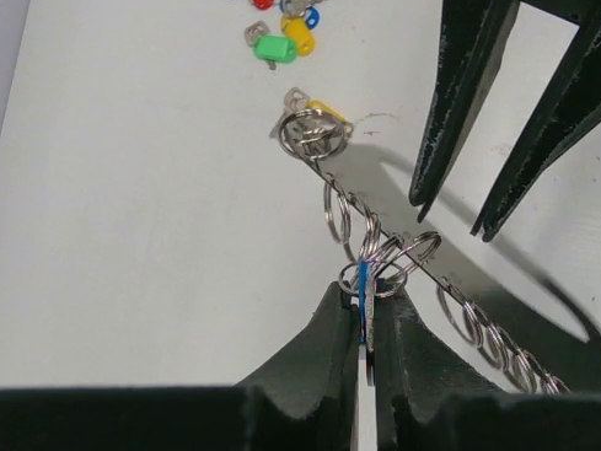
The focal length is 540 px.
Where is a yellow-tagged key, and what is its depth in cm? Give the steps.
Position in the image: (295, 31)
Edges: (287, 16), (310, 54)
Apparent size = √((310 - 287)² + (54 - 16)²) = 44 px
Actual size ≈ 4.4 cm
Depth = focal length · actual size / apparent size = 540 · 4.4 / 44 = 54.0 cm
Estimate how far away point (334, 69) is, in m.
0.492
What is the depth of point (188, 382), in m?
0.529
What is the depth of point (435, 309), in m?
0.452
